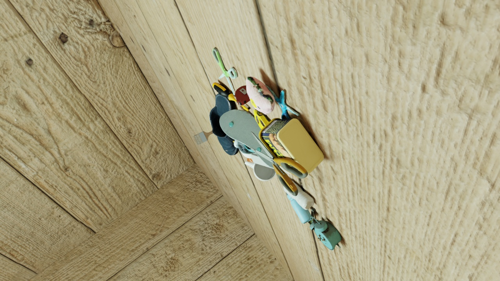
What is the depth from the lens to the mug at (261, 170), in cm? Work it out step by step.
Opposite edges: (245, 163), (275, 173)
Physical size across the view: about 11.2 cm
Size in pixels = sqrt((275 - 245)^2 + (173 - 163)^2) = 32 px
Focal length: about 360 px
Depth = focal length * physical size / size in pixels = 360 * 11.2 / 32 = 126.0 cm
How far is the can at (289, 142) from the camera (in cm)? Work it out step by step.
Opposite edges: (272, 121), (316, 167)
Physical size across the view: about 15.4 cm
Size in pixels = sqrt((316 - 272)^2 + (167 - 121)^2) = 64 px
Depth = focal length * physical size / size in pixels = 360 * 15.4 / 64 = 86.6 cm
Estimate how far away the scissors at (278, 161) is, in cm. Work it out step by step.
Opposite edges: (251, 132), (297, 194)
Physical size across the view: about 19.4 cm
Size in pixels = sqrt((297 - 251)^2 + (194 - 132)^2) = 77 px
Depth = focal length * physical size / size in pixels = 360 * 19.4 / 77 = 90.7 cm
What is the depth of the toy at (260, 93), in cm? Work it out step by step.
Opposite edges: (246, 77), (271, 112)
Physical size across the view: about 10.4 cm
Size in pixels = sqrt((271 - 246)^2 + (112 - 77)^2) = 43 px
Depth = focal length * physical size / size in pixels = 360 * 10.4 / 43 = 87.1 cm
